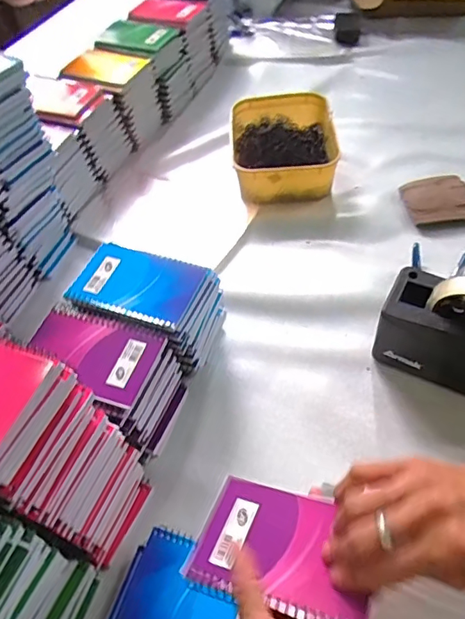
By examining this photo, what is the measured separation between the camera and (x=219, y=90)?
3.591 ft

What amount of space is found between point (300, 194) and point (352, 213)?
8.4 cm

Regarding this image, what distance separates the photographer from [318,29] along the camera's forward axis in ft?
3.634

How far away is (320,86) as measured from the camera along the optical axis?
1.040 m

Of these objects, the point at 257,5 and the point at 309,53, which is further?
the point at 257,5

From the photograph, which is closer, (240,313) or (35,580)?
(35,580)

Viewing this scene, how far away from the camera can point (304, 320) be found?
63.4 centimetres

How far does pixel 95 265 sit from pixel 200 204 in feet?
1.155

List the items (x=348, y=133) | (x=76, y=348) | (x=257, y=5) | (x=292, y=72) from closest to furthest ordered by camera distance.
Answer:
(x=76, y=348), (x=348, y=133), (x=292, y=72), (x=257, y=5)

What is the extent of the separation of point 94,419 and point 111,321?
0.132 meters

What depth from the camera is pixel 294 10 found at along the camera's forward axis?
4.083ft

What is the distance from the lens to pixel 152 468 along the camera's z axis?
1.731ft

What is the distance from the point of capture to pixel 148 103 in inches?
35.32

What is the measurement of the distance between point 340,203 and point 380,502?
1.820 ft

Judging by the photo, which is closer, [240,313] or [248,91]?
[240,313]

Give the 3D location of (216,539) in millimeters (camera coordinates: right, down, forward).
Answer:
(-12, 168, 364)

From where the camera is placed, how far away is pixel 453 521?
270mm

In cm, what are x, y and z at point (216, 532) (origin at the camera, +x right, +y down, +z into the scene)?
(-1.2, 16.5, 36.8)

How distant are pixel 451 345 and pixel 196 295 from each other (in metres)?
0.268

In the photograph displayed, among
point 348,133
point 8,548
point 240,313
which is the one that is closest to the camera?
point 8,548

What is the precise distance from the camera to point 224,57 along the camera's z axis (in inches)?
42.75

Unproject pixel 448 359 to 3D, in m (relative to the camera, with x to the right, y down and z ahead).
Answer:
(0.227, 0.053, 0.523)

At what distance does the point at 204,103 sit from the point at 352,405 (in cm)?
81.2
